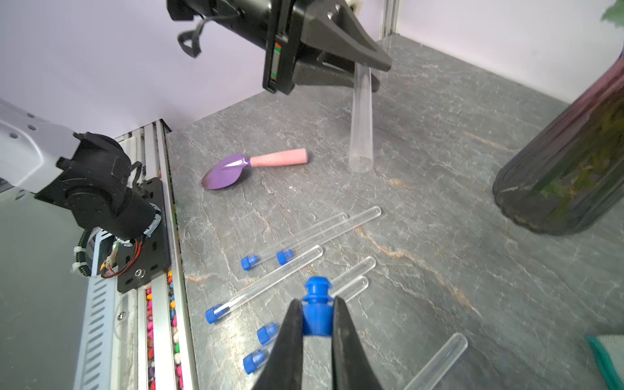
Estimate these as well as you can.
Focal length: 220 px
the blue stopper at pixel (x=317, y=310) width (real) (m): 0.012
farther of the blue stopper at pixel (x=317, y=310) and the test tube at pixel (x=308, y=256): test tube
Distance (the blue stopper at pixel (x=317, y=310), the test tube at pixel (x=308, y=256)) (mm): 214
